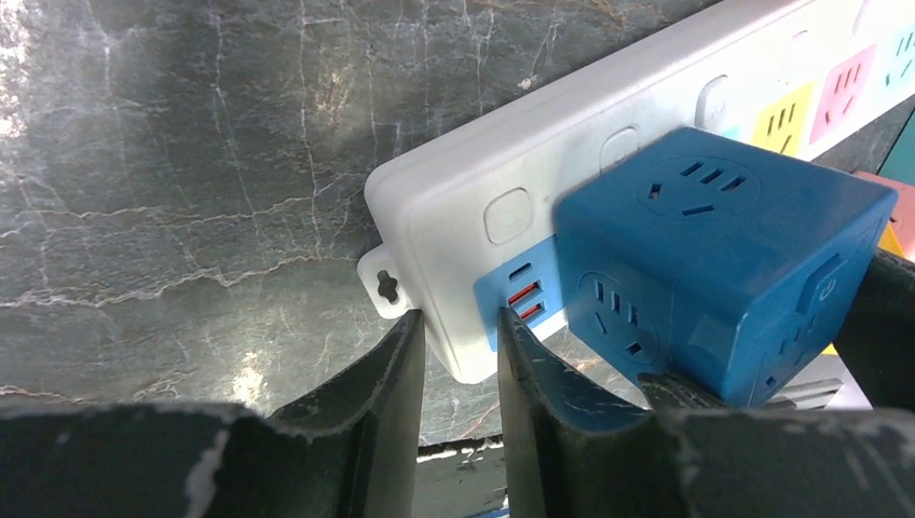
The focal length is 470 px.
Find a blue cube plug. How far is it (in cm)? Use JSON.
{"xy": [719, 234], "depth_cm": 11.1}
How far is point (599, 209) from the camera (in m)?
0.13
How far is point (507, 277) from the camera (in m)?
0.14
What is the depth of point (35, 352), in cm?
11.4
